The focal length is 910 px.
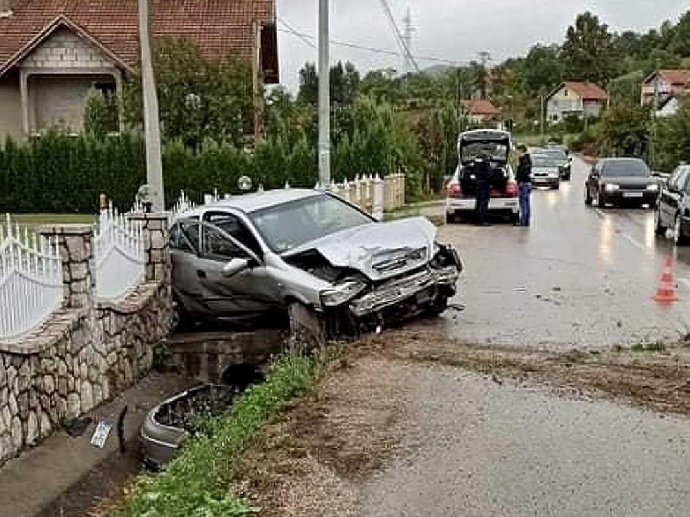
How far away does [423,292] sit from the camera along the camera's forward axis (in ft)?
32.5

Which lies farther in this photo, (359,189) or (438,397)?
(359,189)

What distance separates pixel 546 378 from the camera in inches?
301

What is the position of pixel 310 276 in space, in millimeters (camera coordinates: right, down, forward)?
(-363, 191, 9482)

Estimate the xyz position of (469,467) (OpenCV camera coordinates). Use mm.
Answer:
(769, 1297, 5667)

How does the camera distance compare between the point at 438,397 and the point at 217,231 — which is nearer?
the point at 438,397

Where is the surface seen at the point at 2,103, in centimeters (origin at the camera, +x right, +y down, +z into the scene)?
(-1295, -588, 3439)

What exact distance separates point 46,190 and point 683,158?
91.7 feet

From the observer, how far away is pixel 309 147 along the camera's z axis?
27.3 m

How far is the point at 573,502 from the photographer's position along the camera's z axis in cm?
510

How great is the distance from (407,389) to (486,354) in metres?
1.46

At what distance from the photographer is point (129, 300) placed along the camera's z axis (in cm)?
1007

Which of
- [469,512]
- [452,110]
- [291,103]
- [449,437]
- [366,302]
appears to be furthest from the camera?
[452,110]

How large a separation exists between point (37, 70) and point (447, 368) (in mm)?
28428

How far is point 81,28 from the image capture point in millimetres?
31982

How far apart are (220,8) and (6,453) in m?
29.6

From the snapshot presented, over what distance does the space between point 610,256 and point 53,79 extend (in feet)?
79.6

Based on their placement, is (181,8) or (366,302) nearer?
(366,302)

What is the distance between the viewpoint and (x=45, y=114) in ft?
112

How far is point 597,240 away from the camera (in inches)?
731

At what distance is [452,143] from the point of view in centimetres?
4367

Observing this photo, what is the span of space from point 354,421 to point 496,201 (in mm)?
16051

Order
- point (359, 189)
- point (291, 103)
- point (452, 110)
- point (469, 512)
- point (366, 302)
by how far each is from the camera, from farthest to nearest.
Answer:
point (452, 110)
point (291, 103)
point (359, 189)
point (366, 302)
point (469, 512)
